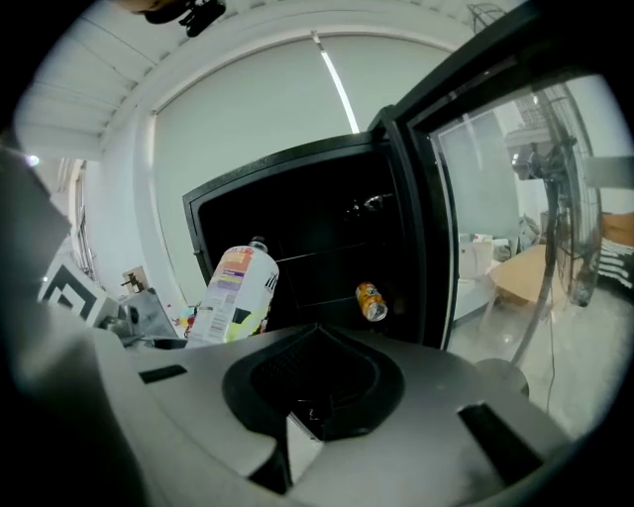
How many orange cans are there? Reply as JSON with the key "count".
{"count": 1}

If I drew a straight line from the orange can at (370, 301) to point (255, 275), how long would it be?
Approximately 28.0 cm

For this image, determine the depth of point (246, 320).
Approximately 13.5 cm

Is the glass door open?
Yes, it's open.

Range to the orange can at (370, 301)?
Approximately 33.5 cm

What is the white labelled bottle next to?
The white labelled bottle is next to the open black fridge.

